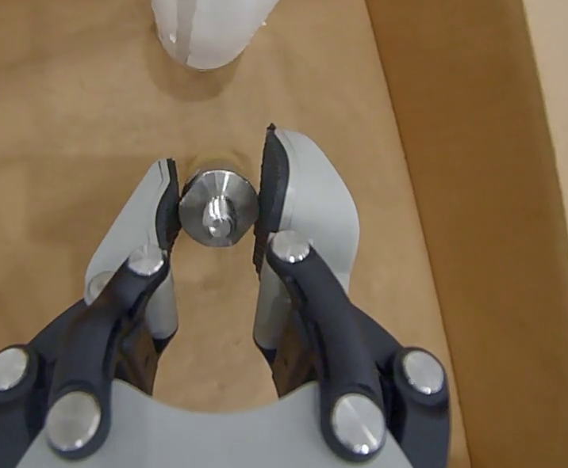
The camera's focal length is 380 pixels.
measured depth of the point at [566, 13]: 12.3 centimetres.
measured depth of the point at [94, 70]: 13.7 centimetres.
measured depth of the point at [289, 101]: 16.1 centimetres.
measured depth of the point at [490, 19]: 11.6 centimetres.
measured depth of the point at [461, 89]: 13.7 centimetres.
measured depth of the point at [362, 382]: 7.0 centimetres.
